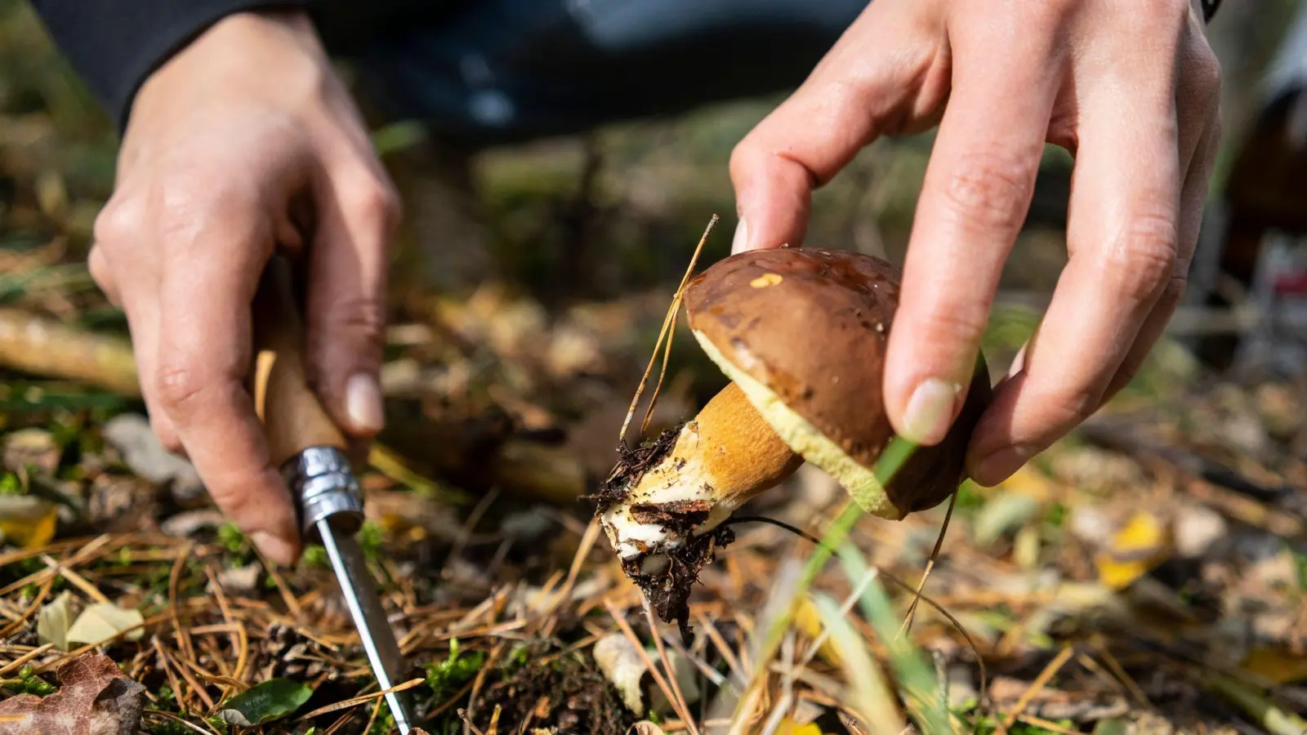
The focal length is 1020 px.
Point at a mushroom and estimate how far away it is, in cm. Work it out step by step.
Location: (777, 412)
Opposite edges: (624, 569), (898, 275)
Apparent size = sqrt((898 - 624)^2 + (569 - 275)^2) = 402 px
Actual size ≈ 9.0 cm
Depth = focal length * actual size / apparent size = 1020 * 9.0 / 402 = 22.8 cm
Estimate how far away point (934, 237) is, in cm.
22.2
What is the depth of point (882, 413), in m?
0.217
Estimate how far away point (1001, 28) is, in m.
0.231
